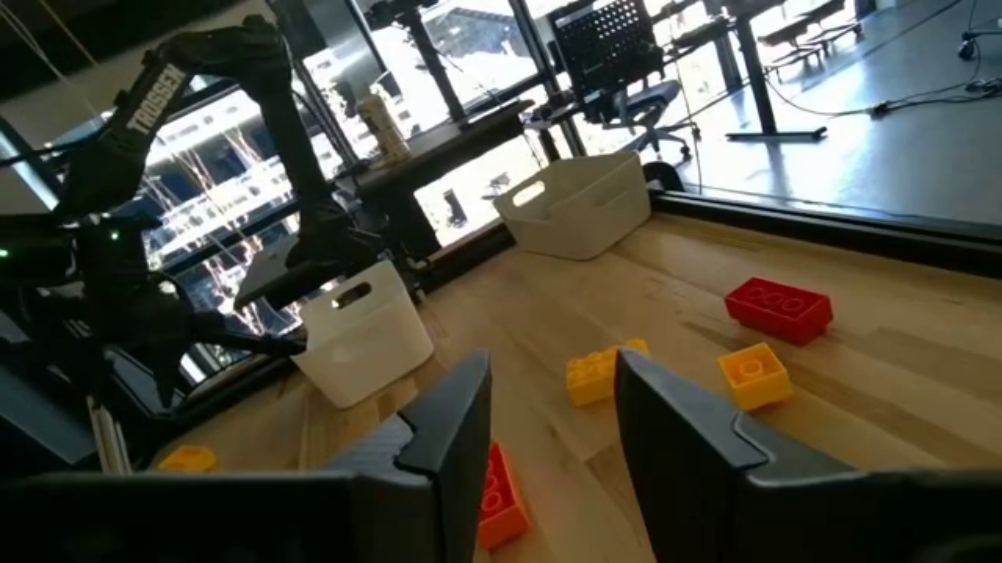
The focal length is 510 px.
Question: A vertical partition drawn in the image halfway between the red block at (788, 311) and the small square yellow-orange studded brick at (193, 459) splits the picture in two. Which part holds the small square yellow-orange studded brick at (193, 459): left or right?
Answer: left

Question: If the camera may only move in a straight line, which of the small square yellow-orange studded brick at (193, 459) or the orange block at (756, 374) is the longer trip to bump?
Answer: the small square yellow-orange studded brick

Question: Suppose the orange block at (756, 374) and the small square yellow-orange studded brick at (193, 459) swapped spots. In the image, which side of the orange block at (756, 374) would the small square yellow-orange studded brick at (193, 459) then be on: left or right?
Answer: right

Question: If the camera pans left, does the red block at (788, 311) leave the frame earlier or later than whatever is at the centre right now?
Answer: earlier

